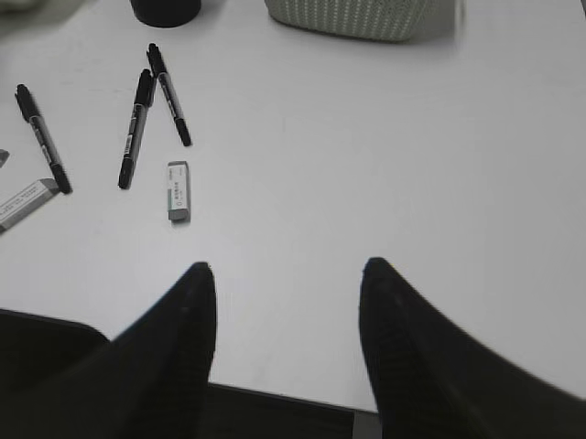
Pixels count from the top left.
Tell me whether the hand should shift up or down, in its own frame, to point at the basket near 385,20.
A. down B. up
B
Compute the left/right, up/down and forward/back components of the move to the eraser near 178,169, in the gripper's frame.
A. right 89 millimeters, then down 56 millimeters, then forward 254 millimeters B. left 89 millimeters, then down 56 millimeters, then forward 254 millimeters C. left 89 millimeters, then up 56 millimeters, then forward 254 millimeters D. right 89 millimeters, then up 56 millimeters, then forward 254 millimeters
B
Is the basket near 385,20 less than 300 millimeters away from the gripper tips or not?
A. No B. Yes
A
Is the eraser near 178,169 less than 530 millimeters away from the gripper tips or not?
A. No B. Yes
B
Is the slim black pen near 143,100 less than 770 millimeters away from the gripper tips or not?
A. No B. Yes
B
